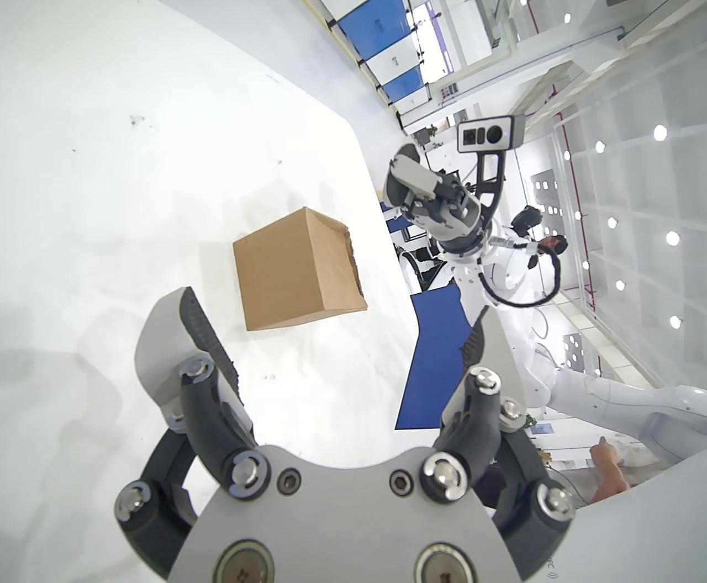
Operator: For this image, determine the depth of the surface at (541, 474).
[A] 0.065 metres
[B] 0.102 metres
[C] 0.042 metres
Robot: [A] 0.065 metres
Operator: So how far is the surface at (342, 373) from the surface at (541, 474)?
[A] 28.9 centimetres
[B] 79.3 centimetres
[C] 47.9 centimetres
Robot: [A] 28.9 centimetres
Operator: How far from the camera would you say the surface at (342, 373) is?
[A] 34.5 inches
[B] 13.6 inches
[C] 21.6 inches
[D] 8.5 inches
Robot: [B] 13.6 inches
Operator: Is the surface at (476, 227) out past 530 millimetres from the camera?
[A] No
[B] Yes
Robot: [A] No
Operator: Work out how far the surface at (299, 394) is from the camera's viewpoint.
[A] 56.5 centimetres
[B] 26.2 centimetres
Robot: [B] 26.2 centimetres
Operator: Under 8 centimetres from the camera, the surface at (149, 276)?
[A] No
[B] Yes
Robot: [A] No
